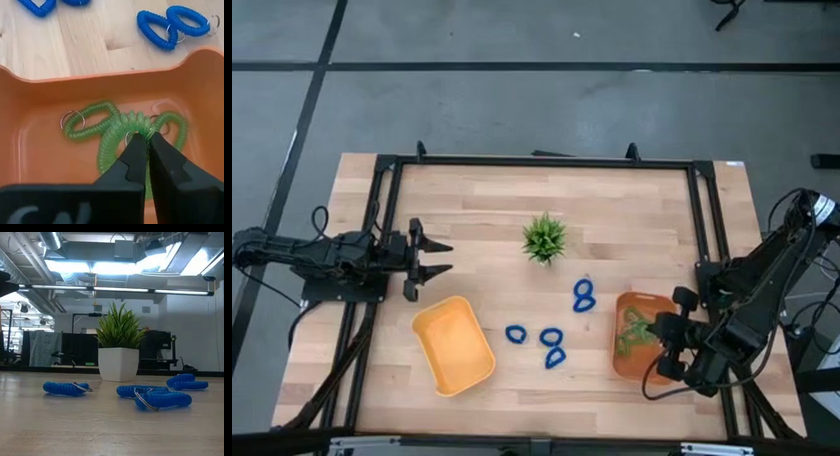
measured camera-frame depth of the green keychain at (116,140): 0.105 m
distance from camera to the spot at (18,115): 0.193 m
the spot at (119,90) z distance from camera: 0.196 m
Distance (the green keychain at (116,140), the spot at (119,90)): 0.097 m
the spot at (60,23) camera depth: 0.241 m
